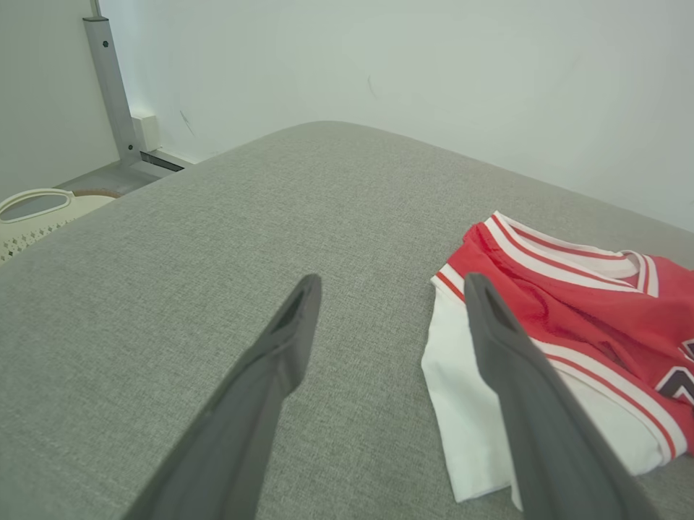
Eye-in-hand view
> In three-dimensional space, how far apart are pixel 399,40 and pixel 684,146? Reply in plain English.
A string stretched from pixel 399,40 to pixel 684,146 would measure 48.4 cm.
> From this vantage point, how far off is pixel 353,475? Reply in plain English.
The estimated depth of pixel 353,475 from the camera is 16.0 cm.
> Am I right that pixel 546,266 is closer to the camera than pixel 216,222, or not?
Yep
> Report the depth value at pixel 684,146. Reply in plain English.
Measured from the camera, pixel 684,146 is 46.9 cm away.
> Pixel 385,252 or pixel 399,40, which one's closer? Reply in plain English.
Measured from the camera, the closer of pixel 399,40 and pixel 385,252 is pixel 385,252.
> What's the camera depth reading for pixel 349,185? Reply in plain English.
In this image, the depth of pixel 349,185 is roughly 34.1 cm.
